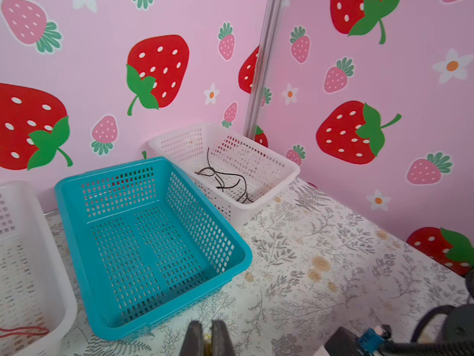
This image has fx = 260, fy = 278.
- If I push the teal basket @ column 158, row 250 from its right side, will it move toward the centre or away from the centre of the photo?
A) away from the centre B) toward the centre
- A)
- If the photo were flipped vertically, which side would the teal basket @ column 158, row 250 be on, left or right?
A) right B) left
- B)
